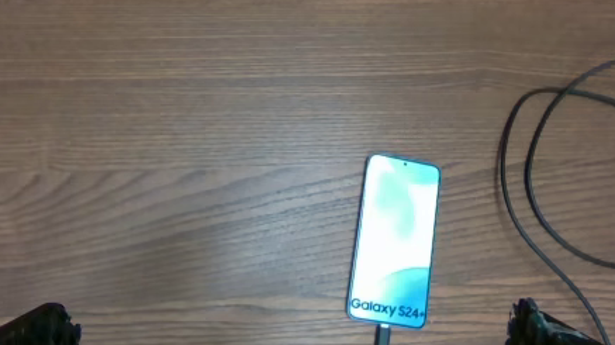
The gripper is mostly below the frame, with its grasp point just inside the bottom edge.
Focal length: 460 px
forward distance from the jaw tips along the gripper's axis to the phone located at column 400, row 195	318 millimetres
left/right shift for the phone	right: 101 millimetres
